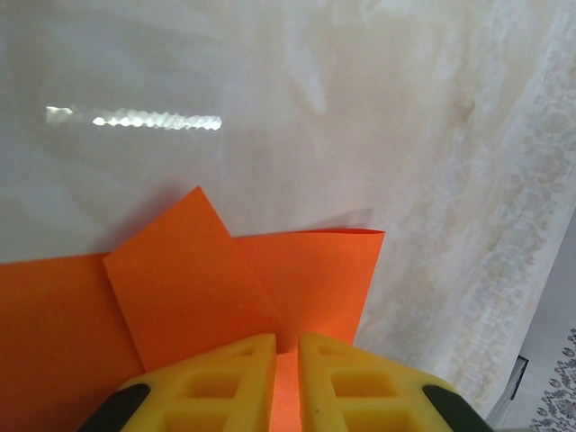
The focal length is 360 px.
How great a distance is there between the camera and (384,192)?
10.8 cm

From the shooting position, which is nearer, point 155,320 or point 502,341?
point 155,320

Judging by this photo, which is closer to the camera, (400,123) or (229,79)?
(229,79)

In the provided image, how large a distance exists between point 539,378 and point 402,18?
69.4cm

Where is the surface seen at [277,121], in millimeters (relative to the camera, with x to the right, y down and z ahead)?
(-1, -20, 71)

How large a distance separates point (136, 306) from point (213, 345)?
2.2 cm

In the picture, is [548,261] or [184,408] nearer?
[184,408]

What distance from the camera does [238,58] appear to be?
6.1 centimetres

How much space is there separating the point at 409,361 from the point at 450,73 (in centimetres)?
13.2

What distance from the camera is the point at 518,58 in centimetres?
14.9

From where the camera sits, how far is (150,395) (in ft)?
0.197

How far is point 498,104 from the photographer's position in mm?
149

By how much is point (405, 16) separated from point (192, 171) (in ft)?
0.226

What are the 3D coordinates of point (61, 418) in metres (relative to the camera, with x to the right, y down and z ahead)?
(-0.037, 0.034, 0.060)

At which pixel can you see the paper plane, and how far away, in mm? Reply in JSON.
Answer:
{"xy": [181, 296], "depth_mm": 67}

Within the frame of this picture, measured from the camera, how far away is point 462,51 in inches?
4.49

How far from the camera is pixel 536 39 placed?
0.512 ft

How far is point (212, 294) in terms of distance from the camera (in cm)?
7.2
